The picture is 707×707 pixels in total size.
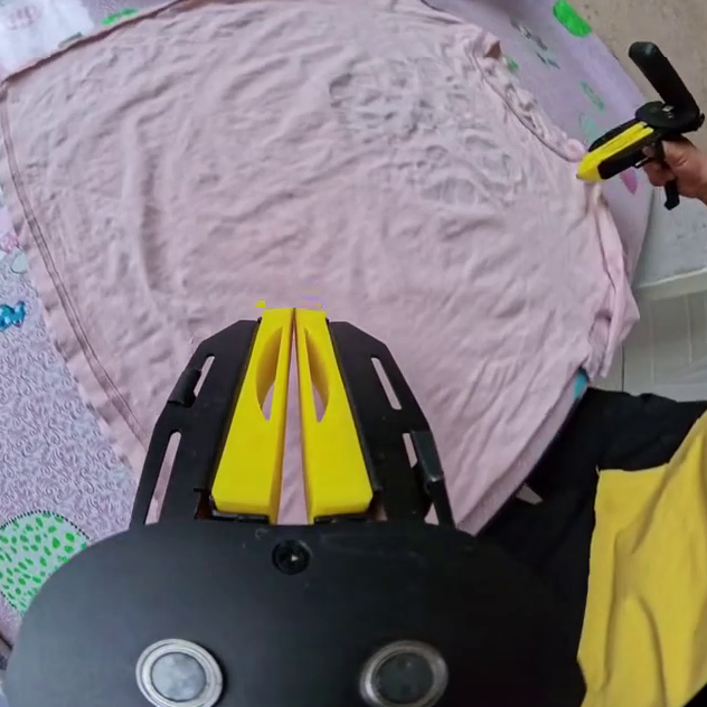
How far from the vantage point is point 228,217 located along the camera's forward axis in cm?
16.0

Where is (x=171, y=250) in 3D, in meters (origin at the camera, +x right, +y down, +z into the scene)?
(-0.102, -0.057, 0.149)

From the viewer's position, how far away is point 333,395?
3.44 inches

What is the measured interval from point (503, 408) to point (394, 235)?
5.75 inches

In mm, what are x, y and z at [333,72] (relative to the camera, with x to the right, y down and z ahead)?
(-8, -229, 190)

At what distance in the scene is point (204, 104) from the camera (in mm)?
155

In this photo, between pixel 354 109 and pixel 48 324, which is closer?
pixel 48 324

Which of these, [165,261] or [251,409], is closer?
[251,409]

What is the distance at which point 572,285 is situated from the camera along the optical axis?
0.26 metres

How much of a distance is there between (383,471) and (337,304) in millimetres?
122

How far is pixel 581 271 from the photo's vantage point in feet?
0.86

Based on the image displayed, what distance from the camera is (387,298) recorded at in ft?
0.62

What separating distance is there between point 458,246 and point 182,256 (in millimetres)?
184

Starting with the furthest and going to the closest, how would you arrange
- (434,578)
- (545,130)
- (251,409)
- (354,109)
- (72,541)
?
(545,130), (354,109), (72,541), (251,409), (434,578)

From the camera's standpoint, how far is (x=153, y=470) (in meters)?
0.06

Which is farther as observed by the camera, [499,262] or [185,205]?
[499,262]

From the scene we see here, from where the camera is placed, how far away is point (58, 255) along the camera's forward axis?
0.12 metres

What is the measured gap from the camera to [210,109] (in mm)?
157

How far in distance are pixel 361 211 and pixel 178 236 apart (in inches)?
4.55

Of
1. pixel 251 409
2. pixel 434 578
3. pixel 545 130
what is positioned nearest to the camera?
pixel 434 578

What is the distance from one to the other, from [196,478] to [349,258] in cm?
15.2

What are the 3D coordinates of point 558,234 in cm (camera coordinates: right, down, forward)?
(20.5, -10.8, 25.8)

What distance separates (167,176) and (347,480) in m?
0.19
